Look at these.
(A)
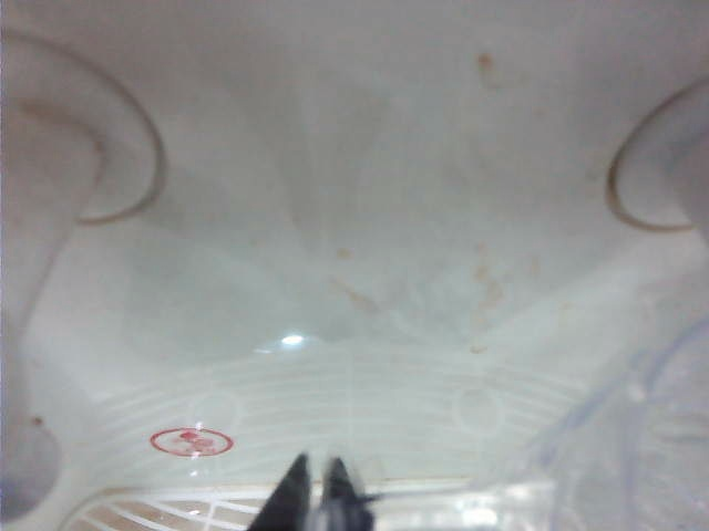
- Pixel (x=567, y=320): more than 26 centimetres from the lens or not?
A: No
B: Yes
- A
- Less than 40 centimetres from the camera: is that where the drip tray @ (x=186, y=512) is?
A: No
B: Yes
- B
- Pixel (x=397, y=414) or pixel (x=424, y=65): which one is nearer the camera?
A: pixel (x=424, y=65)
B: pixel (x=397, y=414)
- A
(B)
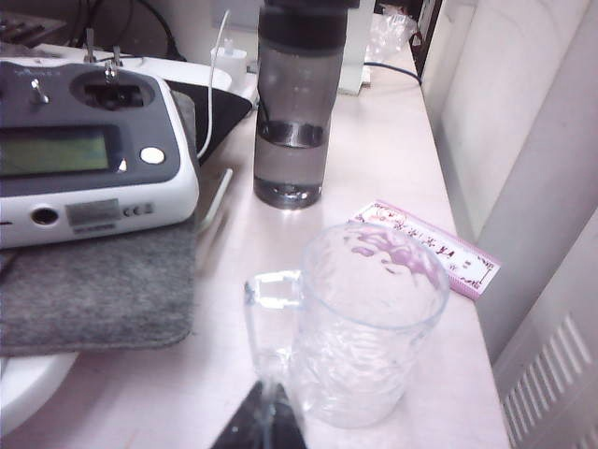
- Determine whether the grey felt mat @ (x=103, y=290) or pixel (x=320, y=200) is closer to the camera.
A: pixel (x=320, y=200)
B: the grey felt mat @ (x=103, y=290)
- B
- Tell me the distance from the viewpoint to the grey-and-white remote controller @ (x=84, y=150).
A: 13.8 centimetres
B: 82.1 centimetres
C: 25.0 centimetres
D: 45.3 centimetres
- C
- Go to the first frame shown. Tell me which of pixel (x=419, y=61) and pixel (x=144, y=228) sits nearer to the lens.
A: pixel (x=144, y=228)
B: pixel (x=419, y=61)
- B
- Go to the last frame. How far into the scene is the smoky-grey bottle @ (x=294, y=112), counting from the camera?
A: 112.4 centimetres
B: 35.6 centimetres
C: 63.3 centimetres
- B
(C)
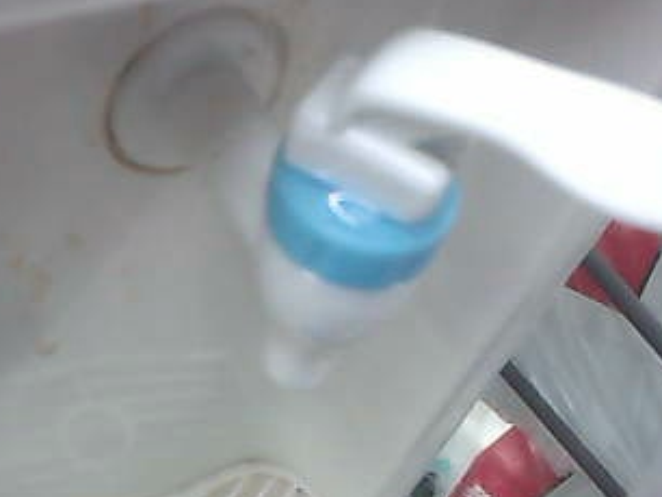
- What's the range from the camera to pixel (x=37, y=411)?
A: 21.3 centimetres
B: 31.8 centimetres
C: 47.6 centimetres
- A
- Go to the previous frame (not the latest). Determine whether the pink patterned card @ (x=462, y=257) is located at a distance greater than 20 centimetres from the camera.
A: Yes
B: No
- A
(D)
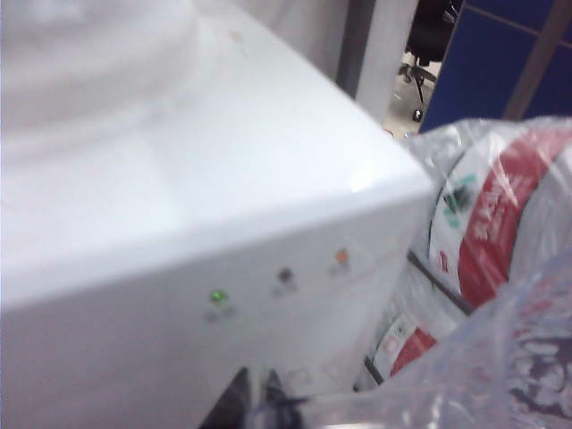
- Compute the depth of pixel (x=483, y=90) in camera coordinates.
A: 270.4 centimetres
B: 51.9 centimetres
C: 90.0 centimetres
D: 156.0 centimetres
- D
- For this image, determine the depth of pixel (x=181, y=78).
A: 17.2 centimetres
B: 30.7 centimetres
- A
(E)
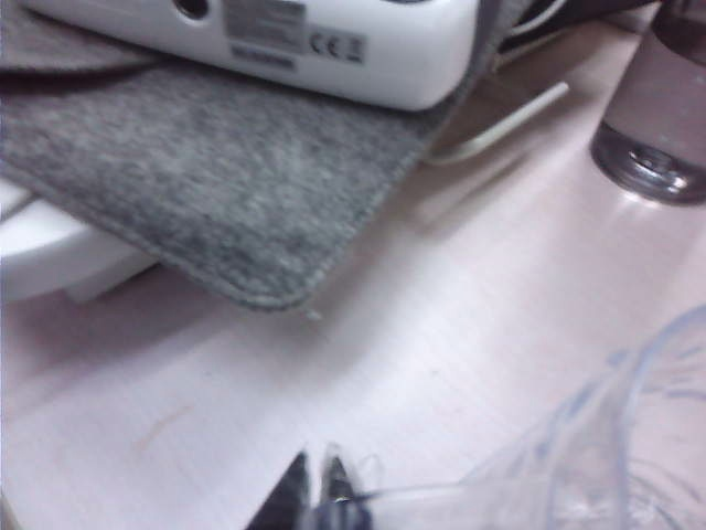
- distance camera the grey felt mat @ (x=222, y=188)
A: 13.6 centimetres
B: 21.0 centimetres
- A
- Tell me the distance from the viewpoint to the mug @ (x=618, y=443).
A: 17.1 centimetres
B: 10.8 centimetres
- A
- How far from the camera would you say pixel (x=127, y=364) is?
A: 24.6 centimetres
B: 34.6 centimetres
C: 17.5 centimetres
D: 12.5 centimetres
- C
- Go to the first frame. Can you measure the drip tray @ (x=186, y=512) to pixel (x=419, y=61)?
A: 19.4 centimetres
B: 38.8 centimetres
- A
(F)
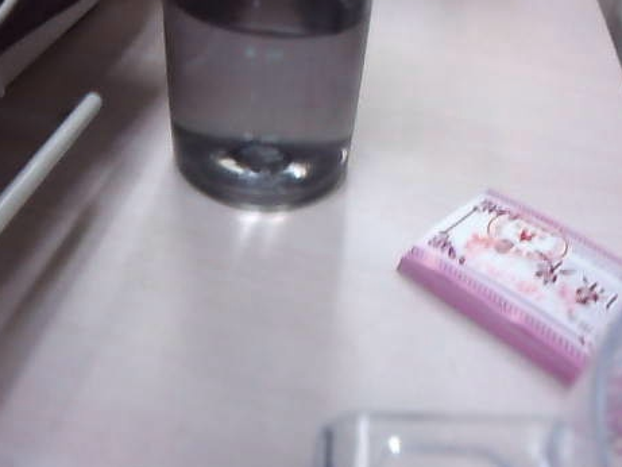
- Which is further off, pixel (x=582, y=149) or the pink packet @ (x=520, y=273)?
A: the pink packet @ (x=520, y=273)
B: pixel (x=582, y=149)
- B
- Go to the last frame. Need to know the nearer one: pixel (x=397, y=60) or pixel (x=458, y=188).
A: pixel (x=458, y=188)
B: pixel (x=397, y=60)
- A
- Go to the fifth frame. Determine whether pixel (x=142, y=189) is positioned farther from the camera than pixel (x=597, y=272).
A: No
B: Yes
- A
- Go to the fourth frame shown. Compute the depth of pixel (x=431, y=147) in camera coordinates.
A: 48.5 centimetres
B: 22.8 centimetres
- A
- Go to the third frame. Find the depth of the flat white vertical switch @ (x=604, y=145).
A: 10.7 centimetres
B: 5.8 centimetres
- A
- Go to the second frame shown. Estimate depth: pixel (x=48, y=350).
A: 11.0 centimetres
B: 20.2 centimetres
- B
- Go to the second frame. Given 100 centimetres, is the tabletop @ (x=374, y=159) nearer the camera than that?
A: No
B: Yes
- B
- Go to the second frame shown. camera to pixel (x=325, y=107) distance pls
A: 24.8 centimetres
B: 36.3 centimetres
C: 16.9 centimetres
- B
